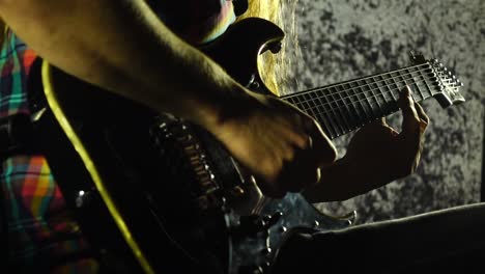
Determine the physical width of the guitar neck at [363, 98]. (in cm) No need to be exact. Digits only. 7
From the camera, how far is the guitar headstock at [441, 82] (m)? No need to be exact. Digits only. 1.29
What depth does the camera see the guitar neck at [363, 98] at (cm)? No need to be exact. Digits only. 116
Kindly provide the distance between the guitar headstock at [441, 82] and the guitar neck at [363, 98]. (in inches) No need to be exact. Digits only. 8
